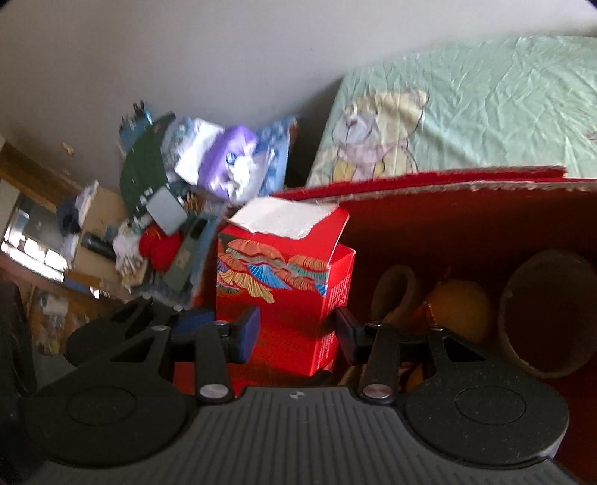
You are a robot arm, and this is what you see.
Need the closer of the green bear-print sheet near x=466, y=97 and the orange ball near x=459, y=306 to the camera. The orange ball.
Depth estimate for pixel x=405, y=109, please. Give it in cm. Approx. 33.5 centimetres.
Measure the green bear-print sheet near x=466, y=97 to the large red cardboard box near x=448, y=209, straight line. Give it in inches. Approx. 10.4 inches.
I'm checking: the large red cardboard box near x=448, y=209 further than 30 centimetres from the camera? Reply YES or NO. NO.
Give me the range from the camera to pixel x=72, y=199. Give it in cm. Approx. 95.7 centimetres.
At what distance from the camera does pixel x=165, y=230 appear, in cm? Approx. 51.9 centimetres.
